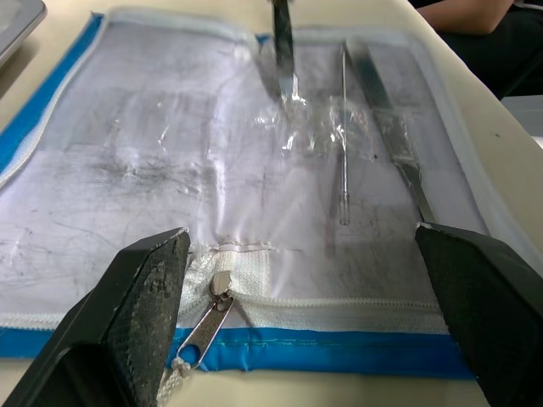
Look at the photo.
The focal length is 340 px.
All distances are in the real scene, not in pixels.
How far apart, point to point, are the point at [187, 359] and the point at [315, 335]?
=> Approximately 34 millimeters
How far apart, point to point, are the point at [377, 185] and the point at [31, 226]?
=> Approximately 119 millimeters
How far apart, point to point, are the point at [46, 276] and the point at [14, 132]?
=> Approximately 74 millimeters
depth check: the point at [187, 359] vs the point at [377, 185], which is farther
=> The point at [377, 185]
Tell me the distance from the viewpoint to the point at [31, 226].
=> Approximately 108 millimeters
